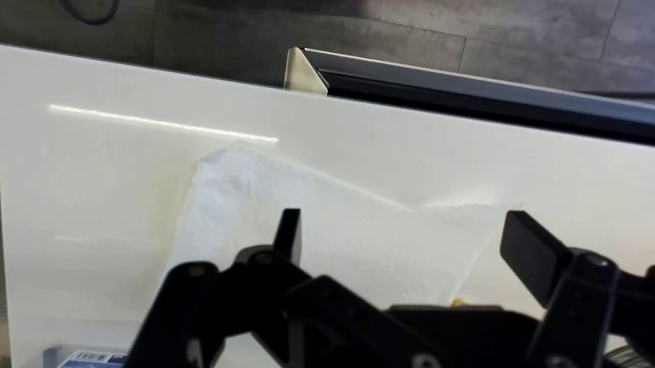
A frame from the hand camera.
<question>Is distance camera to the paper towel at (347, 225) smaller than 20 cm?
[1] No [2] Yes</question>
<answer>1</answer>
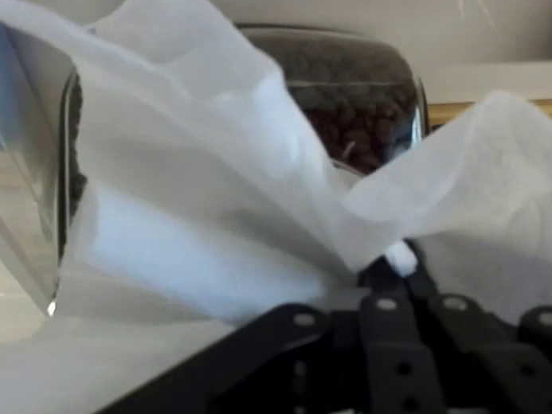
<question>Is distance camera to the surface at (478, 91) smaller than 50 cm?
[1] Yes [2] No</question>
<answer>1</answer>
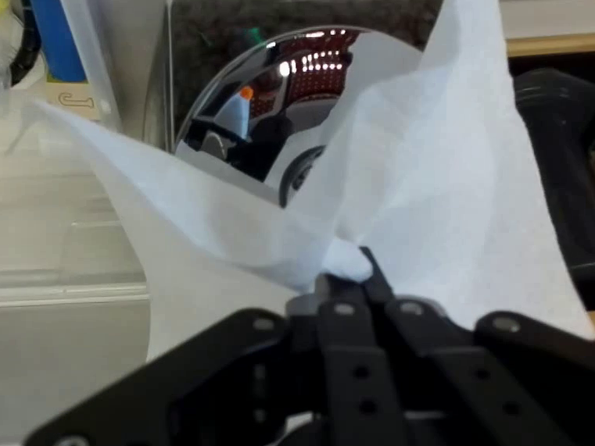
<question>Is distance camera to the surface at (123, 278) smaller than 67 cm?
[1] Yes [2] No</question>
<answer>1</answer>
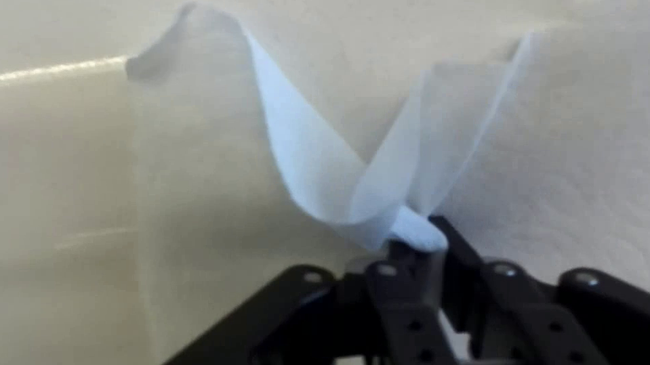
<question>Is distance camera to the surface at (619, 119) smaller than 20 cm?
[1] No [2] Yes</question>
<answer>2</answer>
